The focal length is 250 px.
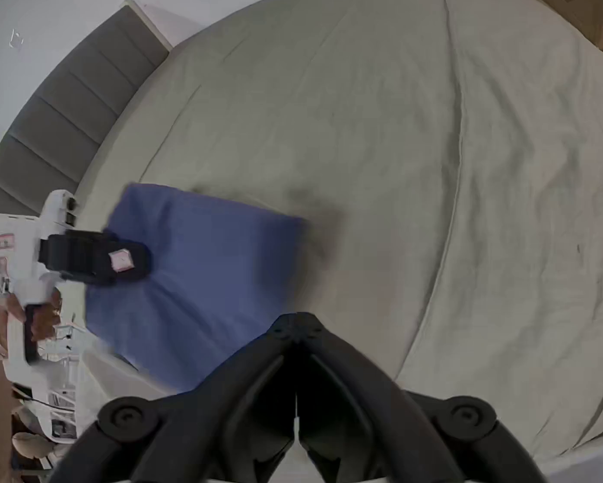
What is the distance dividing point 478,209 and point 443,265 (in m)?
0.057

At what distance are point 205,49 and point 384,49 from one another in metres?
0.604

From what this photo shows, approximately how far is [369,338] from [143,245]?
0.756ft

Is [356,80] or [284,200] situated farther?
[356,80]

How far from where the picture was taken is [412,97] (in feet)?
0.735

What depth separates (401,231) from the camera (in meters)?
0.186

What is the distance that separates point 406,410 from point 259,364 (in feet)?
0.144

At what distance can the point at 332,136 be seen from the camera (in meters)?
0.245

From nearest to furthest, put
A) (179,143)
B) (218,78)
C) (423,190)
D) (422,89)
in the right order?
(423,190)
(422,89)
(179,143)
(218,78)

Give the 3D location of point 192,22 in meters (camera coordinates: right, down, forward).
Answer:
(-0.496, -0.984, 0.734)

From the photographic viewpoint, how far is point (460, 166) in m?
0.182

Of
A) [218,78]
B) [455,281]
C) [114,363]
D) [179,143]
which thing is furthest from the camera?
[218,78]

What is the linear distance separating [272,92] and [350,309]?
31.4 cm

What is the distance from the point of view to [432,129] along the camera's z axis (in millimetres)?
204

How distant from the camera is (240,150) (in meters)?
0.292

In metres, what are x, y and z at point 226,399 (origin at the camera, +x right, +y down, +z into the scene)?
(-0.018, 0.040, 0.052)

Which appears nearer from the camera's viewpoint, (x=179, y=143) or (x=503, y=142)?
(x=503, y=142)

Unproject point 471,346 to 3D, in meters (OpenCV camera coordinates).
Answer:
(0.120, 0.077, 0.139)

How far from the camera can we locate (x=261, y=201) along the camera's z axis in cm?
24.9

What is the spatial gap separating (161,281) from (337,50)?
40.3 cm

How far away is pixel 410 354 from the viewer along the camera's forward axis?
0.155 meters

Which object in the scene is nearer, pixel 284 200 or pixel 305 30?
pixel 284 200

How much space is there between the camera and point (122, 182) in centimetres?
41.3
